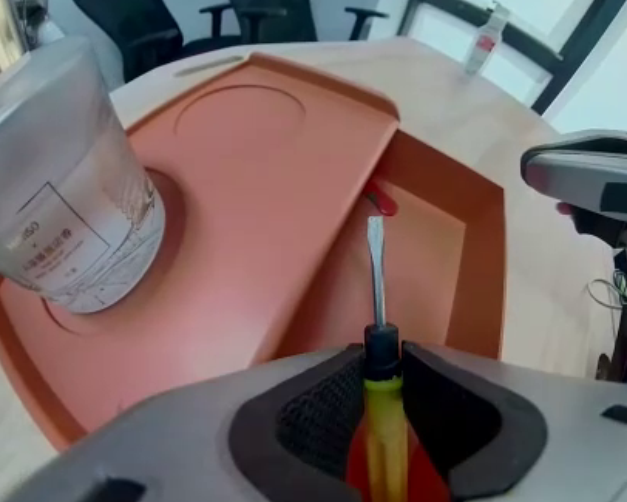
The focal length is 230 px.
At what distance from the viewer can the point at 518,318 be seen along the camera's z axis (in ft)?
0.49

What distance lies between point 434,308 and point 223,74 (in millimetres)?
237

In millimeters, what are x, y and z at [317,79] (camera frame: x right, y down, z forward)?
(-3, -128, 152)

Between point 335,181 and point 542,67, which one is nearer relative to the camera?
point 335,181

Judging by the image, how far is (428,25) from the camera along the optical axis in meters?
0.86

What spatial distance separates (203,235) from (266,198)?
32 millimetres

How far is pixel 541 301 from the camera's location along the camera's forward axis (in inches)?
6.20

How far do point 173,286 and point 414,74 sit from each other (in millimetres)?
519

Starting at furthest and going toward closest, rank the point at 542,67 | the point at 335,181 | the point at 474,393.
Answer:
1. the point at 542,67
2. the point at 335,181
3. the point at 474,393

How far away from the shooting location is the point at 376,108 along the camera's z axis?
5.79 inches

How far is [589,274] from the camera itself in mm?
172

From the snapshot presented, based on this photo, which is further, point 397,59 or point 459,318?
point 397,59

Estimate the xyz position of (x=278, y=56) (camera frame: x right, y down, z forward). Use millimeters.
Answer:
(-78, -331, 336)

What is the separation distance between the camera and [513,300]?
0.16 m

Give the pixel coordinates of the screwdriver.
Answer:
(374, 275)

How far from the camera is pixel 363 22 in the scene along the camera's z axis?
0.80 metres

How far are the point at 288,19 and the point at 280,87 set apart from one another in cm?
123.2

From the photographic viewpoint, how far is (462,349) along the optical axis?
0.12m
